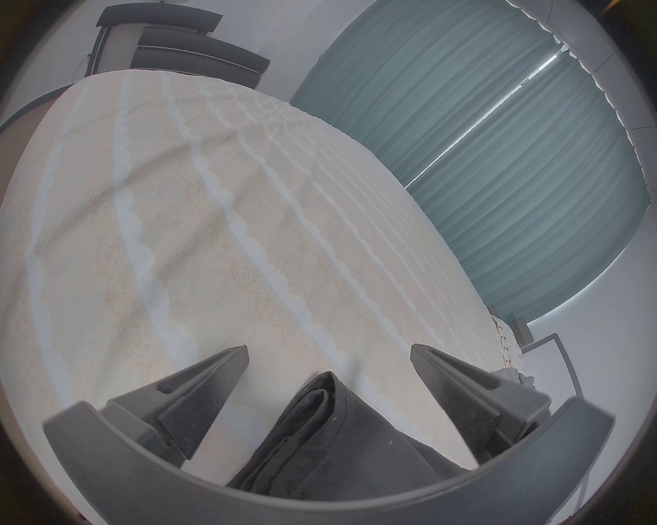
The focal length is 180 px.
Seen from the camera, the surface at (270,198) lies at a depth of 0.177 m.
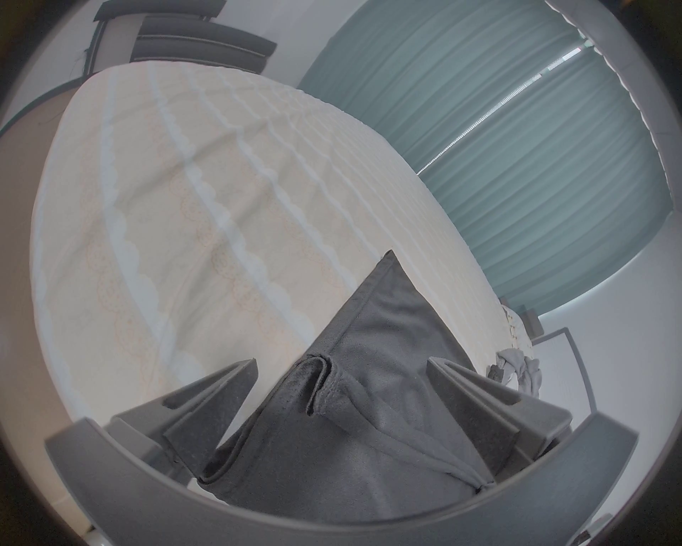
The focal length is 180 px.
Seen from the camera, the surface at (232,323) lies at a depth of 0.105 m.
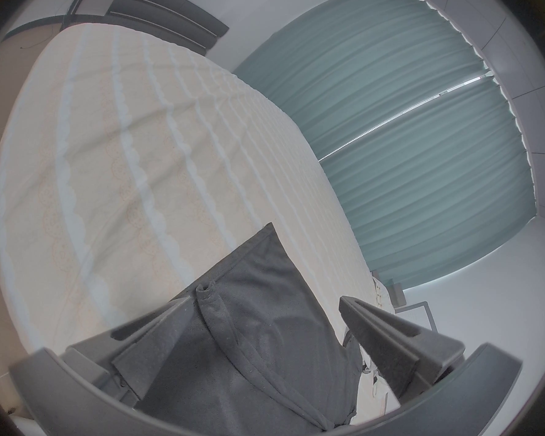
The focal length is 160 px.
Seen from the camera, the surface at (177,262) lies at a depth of 0.140 m.
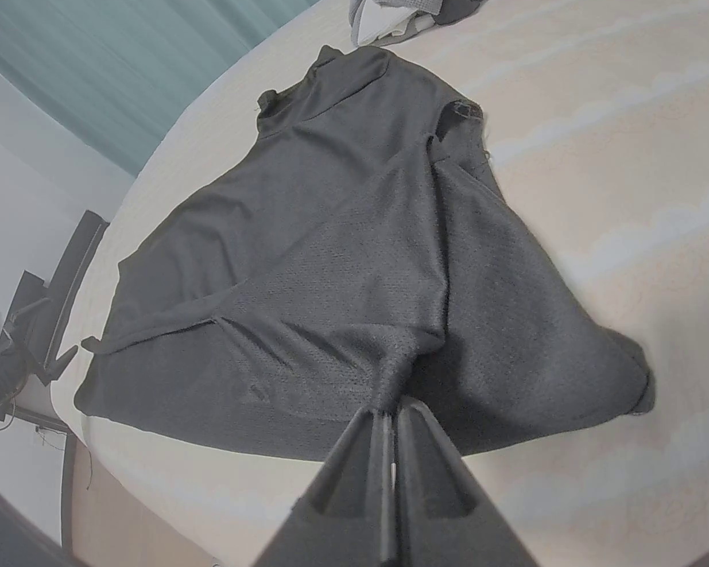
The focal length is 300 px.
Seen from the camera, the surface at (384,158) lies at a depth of 0.185 m.
